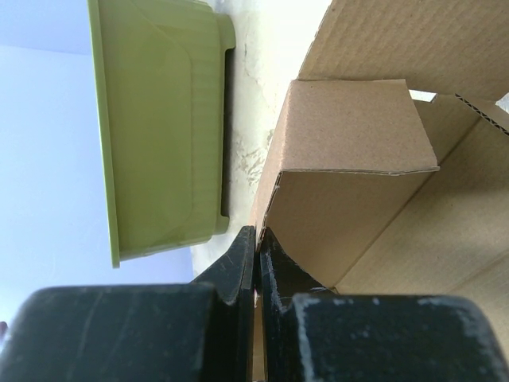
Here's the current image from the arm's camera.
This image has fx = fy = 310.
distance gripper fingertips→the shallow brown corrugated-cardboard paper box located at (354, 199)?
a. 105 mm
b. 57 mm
b. 57 mm
